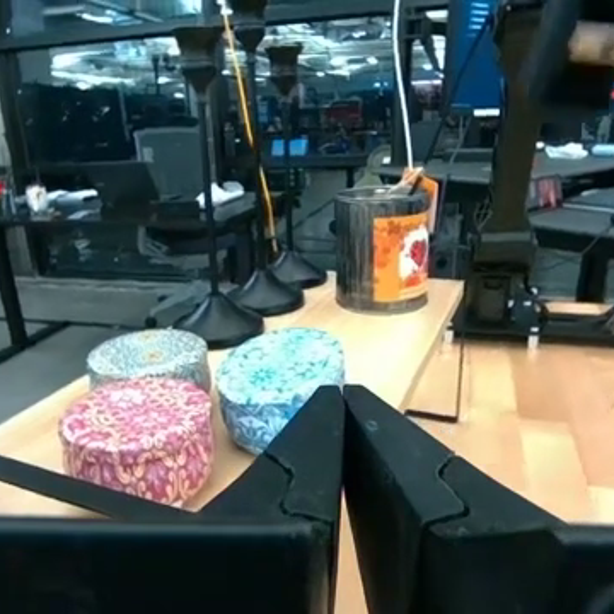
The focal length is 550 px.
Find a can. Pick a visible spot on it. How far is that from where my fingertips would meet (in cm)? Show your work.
Where the fingertips would meet: pixel (337, 409), depth ~ 11.0 cm
Can: pixel (381, 215), depth ~ 41.4 cm
Forward = object depth - fingertip depth = 41.4 - 11.0 = 30.4 cm
Right of the fingertips ~ 6.1 cm
Down from the fingertips ~ -9.2 cm
Total distance = sqrt(forward**2 + right**2 + down**2) = sqrt(30.4**2 + 6.1**2 + (-9.2)**2) = 32.3 cm
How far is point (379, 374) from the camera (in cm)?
34.2
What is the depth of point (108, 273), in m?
3.807
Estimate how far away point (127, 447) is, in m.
0.205
